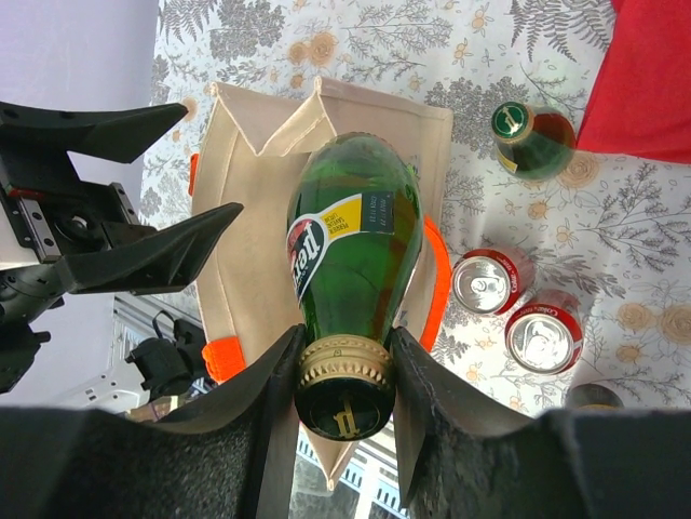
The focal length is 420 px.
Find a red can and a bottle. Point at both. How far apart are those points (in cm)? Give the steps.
Red can: at (543, 332), depth: about 36.6 cm
Bottle: at (353, 240), depth: about 15.1 cm
Gap across the image: about 18.0 cm
Depth gap = 36.6 - 15.1 = 21.5 cm
Distance = sqrt(gap across the image^2 + depth gap^2) = sqrt(18.0^2 + 21.5^2) = 28.0 cm
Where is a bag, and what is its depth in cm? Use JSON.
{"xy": [260, 140], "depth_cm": 34.1}
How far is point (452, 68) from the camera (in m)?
0.494
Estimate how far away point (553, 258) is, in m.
0.461
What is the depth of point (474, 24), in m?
0.477
